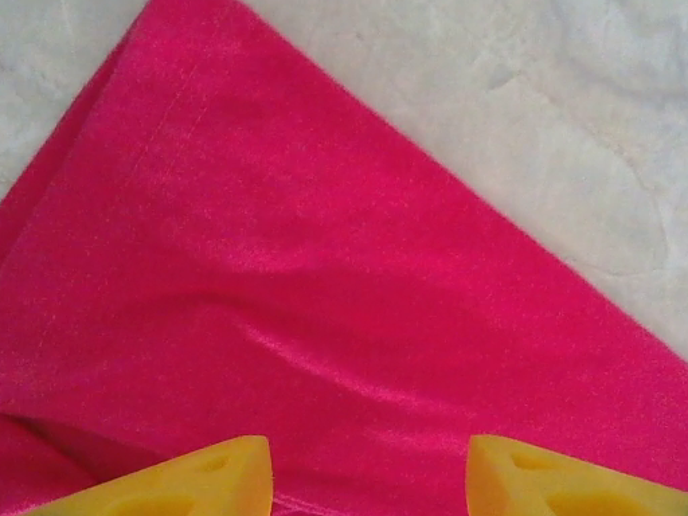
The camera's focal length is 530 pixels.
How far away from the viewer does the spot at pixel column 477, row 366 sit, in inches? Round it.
Around 7 inches.
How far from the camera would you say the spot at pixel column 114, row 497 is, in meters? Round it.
I'd say 0.07 meters.
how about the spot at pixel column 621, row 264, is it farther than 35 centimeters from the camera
No
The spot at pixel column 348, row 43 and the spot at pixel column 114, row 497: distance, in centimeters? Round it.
~12 centimeters
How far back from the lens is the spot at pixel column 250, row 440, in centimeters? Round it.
It's roughly 9 centimeters from the lens.
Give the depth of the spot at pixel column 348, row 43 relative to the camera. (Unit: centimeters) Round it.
About 14 centimeters.
